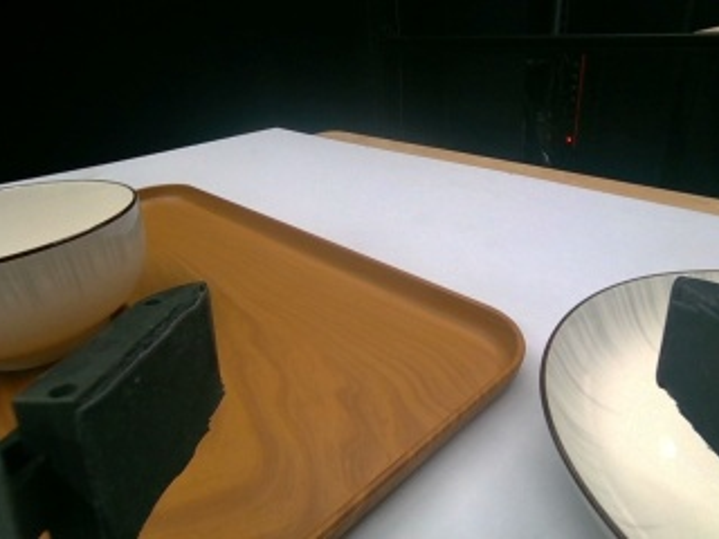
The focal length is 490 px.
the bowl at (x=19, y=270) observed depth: 7.6 inches
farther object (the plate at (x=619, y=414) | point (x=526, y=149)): point (x=526, y=149)
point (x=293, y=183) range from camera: 18.9 inches
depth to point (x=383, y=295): 10.5 inches
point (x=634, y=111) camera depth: 63.0 inches
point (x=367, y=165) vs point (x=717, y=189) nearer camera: point (x=367, y=165)
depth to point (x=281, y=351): 9.0 inches
